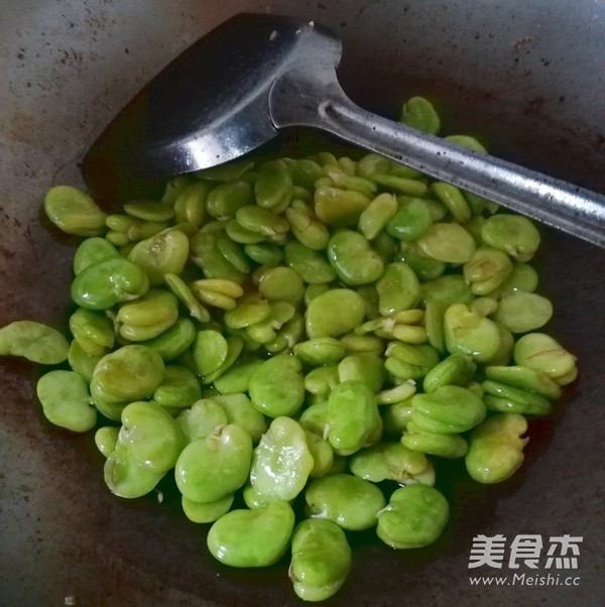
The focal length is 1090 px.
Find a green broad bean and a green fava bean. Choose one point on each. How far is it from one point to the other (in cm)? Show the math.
Green broad bean: pixel (252, 535), depth ≈ 27.8 cm
Green fava bean: pixel (391, 464), depth ≈ 29.2 cm
Difference in the image plane ≈ 4.0 cm
Depth difference = 29.2 - 27.8 = 1.4 cm
Total distance = √(difference in the image plane² + depth difference²) = √(4.0² + 1.4²) = 4.2 cm
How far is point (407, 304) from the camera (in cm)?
31.6
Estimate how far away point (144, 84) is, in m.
0.348
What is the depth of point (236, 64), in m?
0.330
